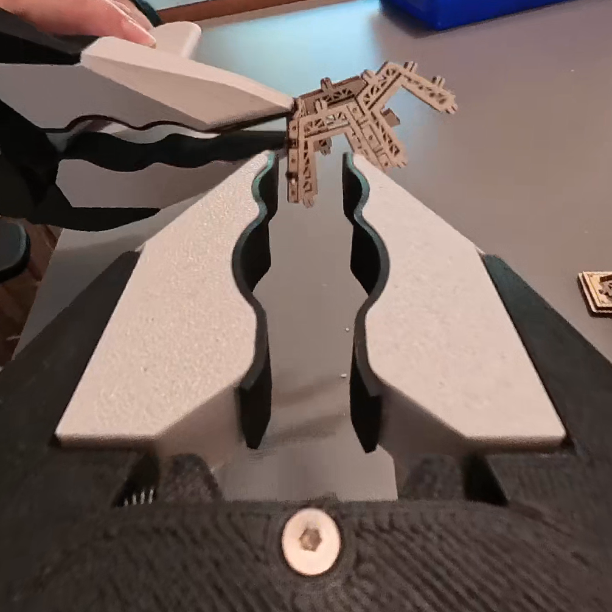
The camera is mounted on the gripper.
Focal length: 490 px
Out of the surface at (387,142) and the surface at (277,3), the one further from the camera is the surface at (277,3).
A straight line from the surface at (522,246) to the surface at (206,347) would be 24.7cm long.
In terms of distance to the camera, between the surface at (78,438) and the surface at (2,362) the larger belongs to the surface at (2,362).
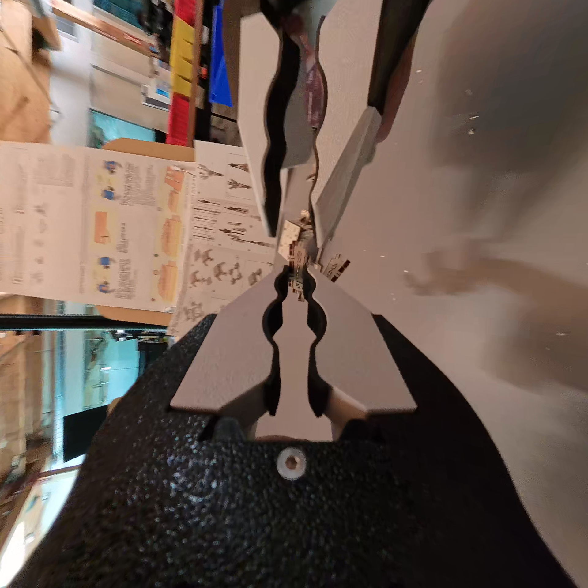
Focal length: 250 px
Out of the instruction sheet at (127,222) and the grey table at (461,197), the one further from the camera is the instruction sheet.
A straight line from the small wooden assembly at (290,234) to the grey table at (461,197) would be 19.7cm long.
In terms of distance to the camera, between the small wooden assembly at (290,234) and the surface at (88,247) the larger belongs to the surface at (88,247).
